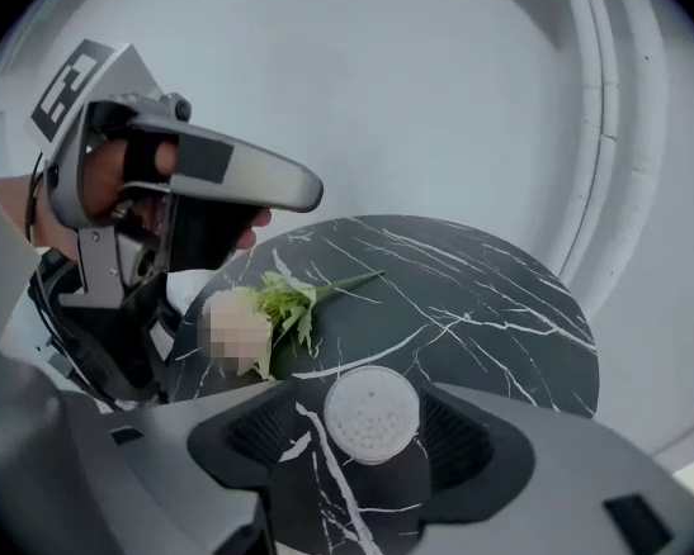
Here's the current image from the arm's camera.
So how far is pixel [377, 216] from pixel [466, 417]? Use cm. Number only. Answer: 73.7
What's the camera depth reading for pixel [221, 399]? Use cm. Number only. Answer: 6.9
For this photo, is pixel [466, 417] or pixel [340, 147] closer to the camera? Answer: pixel [466, 417]
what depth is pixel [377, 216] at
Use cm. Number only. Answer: 72.8
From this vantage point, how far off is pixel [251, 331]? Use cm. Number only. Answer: 19.6
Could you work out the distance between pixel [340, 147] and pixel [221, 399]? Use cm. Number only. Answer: 73.7
